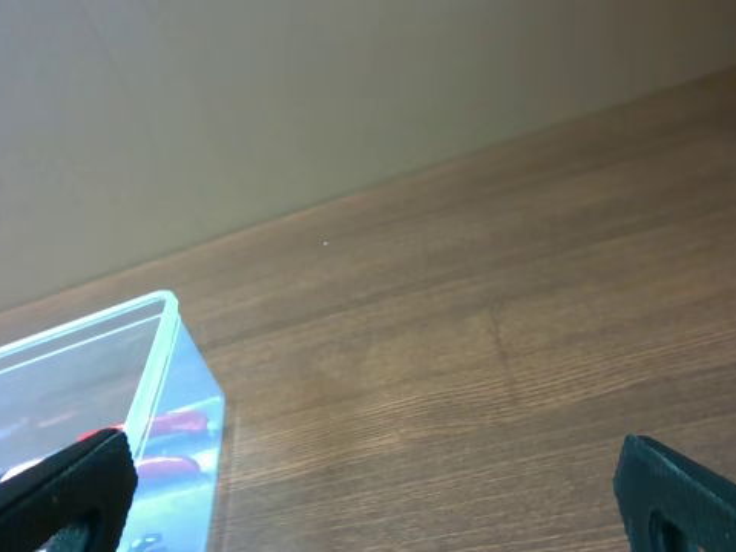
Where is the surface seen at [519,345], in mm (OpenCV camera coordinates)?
(101, 47, 331)

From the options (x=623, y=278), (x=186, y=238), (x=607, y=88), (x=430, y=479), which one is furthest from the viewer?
(x=186, y=238)

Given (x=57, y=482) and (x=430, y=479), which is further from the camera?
(x=430, y=479)

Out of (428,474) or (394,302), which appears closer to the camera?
(428,474)

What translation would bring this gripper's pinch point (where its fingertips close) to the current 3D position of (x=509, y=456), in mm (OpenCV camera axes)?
(76, 64, 175)

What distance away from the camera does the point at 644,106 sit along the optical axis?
555mm

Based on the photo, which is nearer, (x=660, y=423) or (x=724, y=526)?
(x=724, y=526)

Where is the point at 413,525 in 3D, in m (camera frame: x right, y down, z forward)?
(0.023, 0.129, 0.256)

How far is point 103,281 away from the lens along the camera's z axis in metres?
0.639

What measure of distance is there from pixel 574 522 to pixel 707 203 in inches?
11.44

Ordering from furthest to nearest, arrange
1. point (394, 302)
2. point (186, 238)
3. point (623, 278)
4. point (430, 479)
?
point (186, 238) > point (394, 302) > point (623, 278) > point (430, 479)

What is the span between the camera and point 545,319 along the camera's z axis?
0.343 m

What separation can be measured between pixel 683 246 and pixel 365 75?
1.180 ft

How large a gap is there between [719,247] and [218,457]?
0.377m

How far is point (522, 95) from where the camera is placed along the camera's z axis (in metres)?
0.570

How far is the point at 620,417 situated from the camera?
0.266 metres

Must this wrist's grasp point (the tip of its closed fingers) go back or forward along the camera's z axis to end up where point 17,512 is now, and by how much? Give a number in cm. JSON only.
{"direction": "back", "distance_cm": 2.9}

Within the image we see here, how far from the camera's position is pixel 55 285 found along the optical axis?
66.6 centimetres

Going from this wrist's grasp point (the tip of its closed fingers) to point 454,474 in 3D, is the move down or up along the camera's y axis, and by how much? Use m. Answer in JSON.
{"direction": "down", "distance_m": 0.074}

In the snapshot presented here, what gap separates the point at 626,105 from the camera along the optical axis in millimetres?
575

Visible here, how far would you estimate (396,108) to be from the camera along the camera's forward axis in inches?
22.36

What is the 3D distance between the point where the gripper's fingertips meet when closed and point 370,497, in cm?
20.3

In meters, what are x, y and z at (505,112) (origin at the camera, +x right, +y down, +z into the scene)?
(0.161, -0.192, 0.580)

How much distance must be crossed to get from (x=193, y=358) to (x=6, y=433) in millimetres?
167

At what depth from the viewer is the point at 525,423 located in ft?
0.926

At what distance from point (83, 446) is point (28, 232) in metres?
0.663

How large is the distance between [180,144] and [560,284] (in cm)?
44.4
